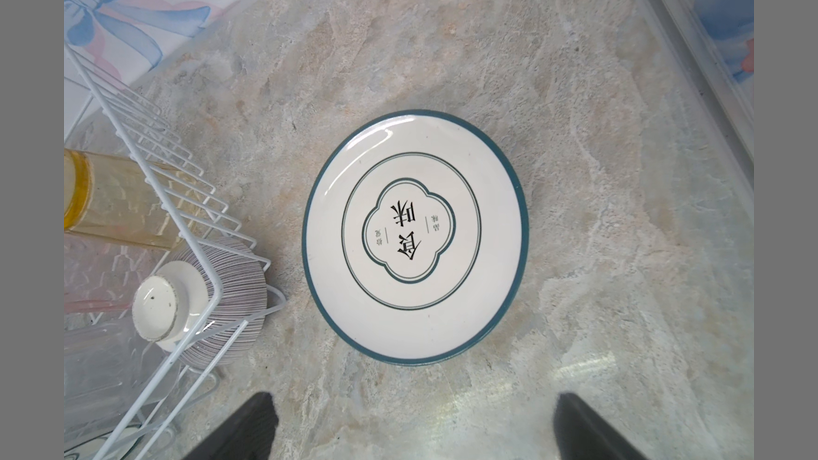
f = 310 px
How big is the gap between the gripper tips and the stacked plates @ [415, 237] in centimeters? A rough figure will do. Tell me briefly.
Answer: About 15 centimeters straight-line.
